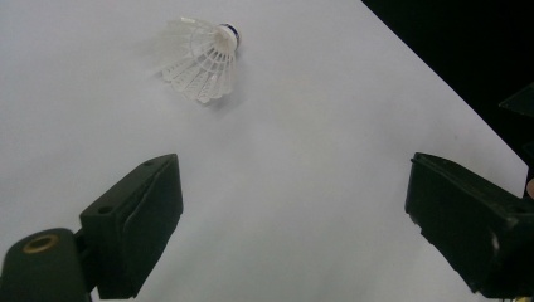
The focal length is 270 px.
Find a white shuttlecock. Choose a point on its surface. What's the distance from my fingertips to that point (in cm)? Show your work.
Where the fingertips would meet: at (290, 169), depth ≈ 11.4 cm
White shuttlecock: at (197, 44), depth ≈ 24.7 cm
Forward = object depth − fingertip depth = 24.7 − 11.4 = 13.3 cm
Right of the fingertips ≈ -7.3 cm
Down from the fingertips ≈ -10.4 cm
Straight-line distance = √(forward² + right² + down²) = √(13.3² + (-7.3)² + (-10.4)²) = 18.4 cm
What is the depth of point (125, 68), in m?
0.21
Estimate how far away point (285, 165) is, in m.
0.23
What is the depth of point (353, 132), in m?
0.28
